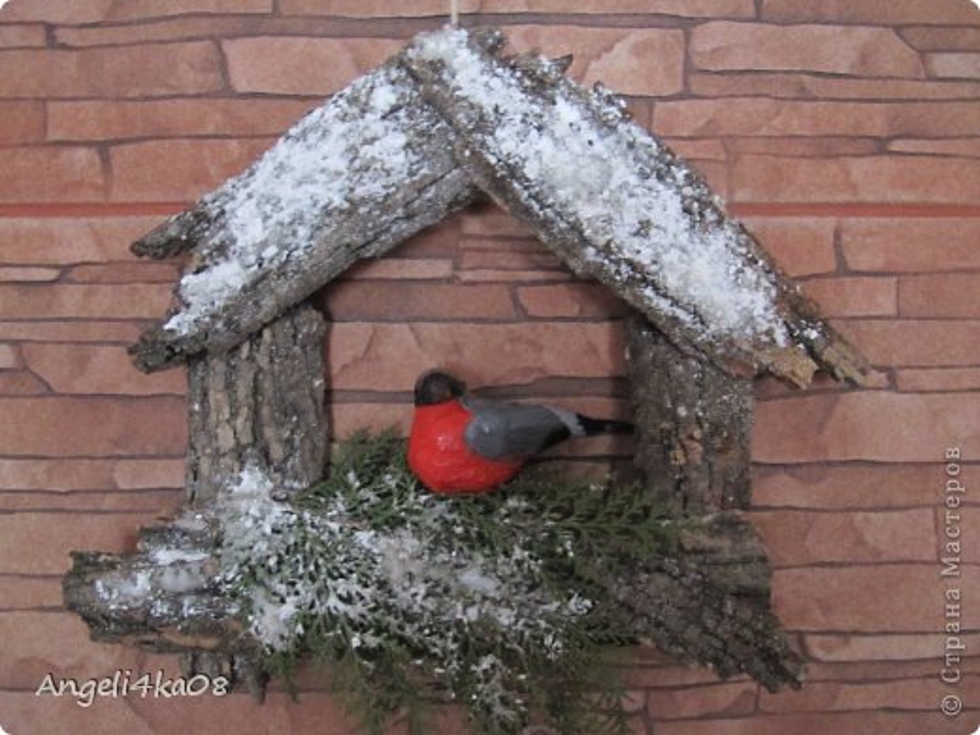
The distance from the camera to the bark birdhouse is 56.5cm.
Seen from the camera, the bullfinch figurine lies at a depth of 56.5cm.
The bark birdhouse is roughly 26.0cm across.
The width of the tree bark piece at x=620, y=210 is 5.7cm.
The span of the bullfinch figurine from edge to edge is 4.2cm.
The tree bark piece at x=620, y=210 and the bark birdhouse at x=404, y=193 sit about 8.2cm from each other.
